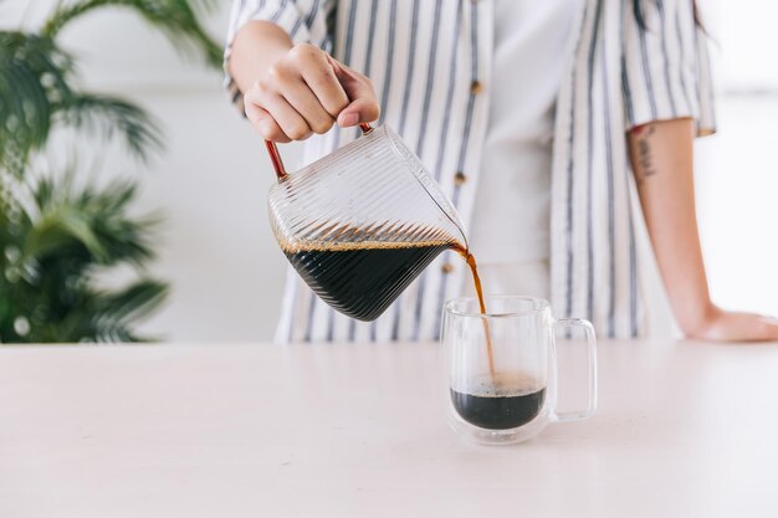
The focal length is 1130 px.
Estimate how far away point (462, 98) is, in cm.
117.5
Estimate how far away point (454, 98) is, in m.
1.177
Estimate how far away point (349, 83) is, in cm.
80.6
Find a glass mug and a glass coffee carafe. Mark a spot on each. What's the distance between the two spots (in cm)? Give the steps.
Glass mug: at (508, 368), depth ≈ 79.1 cm
Glass coffee carafe: at (363, 221), depth ≈ 74.6 cm
Difference across the image ≈ 14.3 cm
Depth difference = 79.1 - 74.6 = 4.5 cm
Straight-line distance = √(difference across the image² + depth difference²) = √(14.3² + 4.5²) = 15.0 cm
